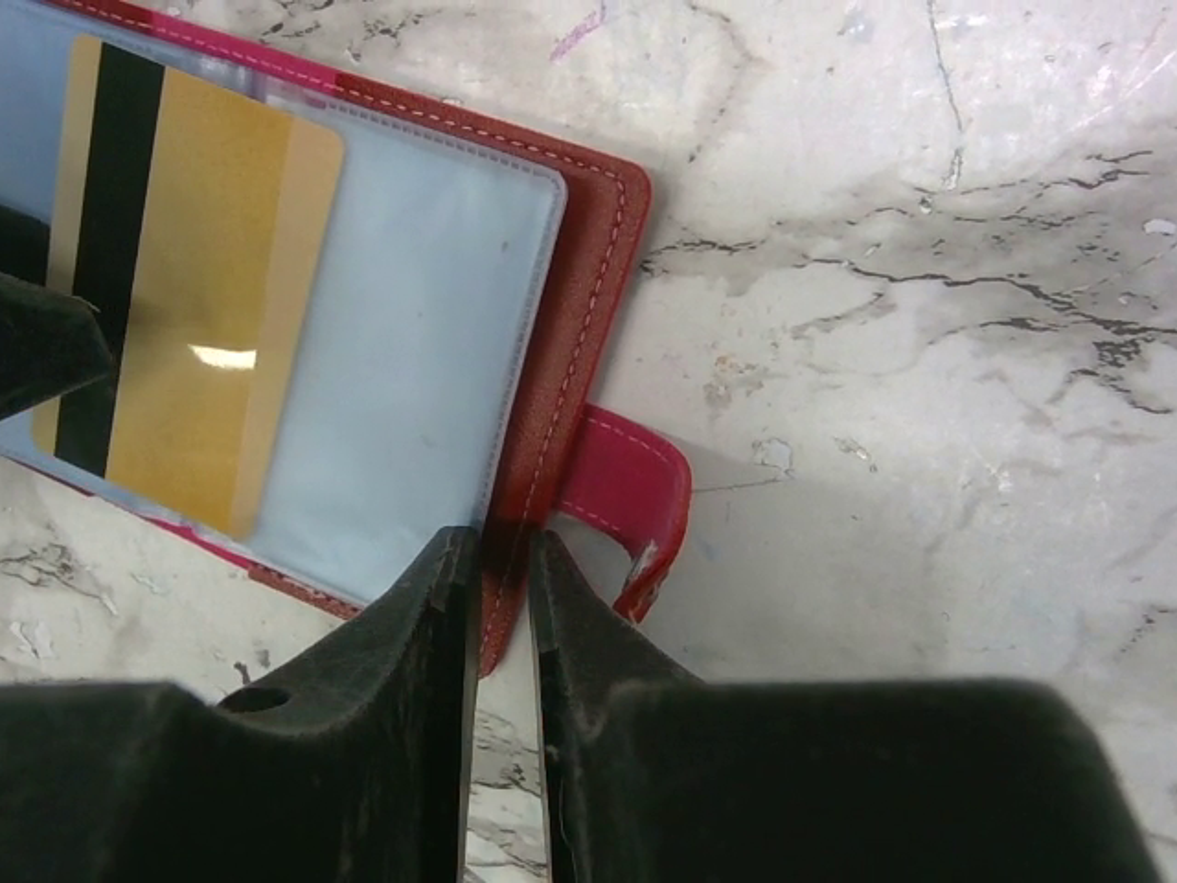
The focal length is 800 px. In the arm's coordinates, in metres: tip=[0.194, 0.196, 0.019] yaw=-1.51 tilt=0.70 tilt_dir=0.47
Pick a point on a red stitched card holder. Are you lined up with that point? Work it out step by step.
Red stitched card holder: at (587, 464)
Where the gripper would land if lowered straight down: (507, 543)
Offset right in the image ≈ 0.015 m
Offset up in the image ≈ 0.016 m
Image right, in the arm's axes = (cos(yaw), sin(yaw)) = (cos(-1.51), sin(-1.51)) = (0.061, -0.998)
Image up, in the arm's axes = (-sin(yaw), cos(yaw)) = (0.998, 0.061)
Move = offset right × image right + offset up × image up = 0.015 × (0.061, -0.998) + 0.016 × (0.998, 0.061) = (0.017, -0.014) m
Goal = tip + move = (0.194, 0.196) + (0.017, -0.014) = (0.211, 0.182) m
Length of the move = √(0.017² + (-0.014)²) = 0.022 m
Lined up (within 0.02 m)? 0.022 ≥ 0.02, so no
